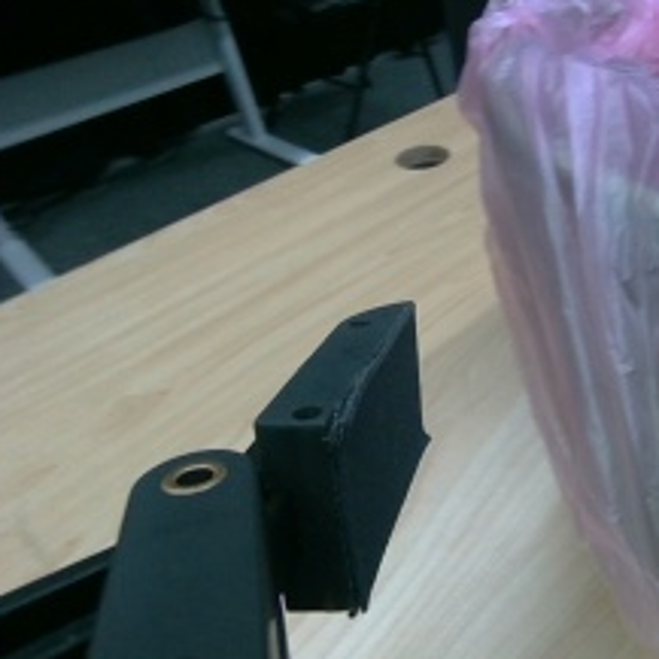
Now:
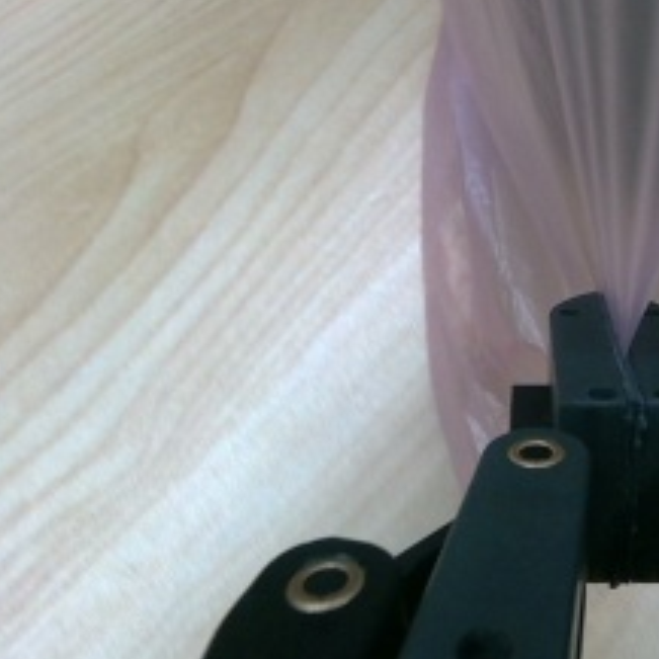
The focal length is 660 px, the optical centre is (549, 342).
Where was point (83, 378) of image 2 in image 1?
[332, 655]
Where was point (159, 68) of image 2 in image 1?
hidden
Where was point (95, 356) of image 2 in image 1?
[338, 643]
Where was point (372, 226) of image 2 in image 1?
[490, 567]
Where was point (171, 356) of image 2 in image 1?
[378, 645]
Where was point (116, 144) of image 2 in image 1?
hidden
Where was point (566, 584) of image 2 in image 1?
on the gripper
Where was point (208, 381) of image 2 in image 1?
out of view
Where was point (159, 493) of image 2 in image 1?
out of view
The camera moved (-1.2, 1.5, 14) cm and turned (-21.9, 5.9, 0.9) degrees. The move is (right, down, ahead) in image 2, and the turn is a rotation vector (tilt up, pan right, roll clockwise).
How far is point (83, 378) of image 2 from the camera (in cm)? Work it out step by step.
In image 1: (332, 655)
Lens distortion: small
With the camera's turn undone = (332, 655) rotated by (21.9, -5.9, -0.9) degrees = (282, 391)
Parallax in x = 282 - 83 = 199 px
Pixels from centre = 282 - 549 = -267 px
Depth = (focal length × move right - pixels from centre × move ahead) / parallax = (660 × (-1.2) - (-267) × 14) / 199 = (-792 - (-3738)) / 199 = 2946 / 199 = 14.8 cm
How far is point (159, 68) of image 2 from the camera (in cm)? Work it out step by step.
In image 1: hidden, so can't triangulate
Depth by eye ≈ 18.8 cm
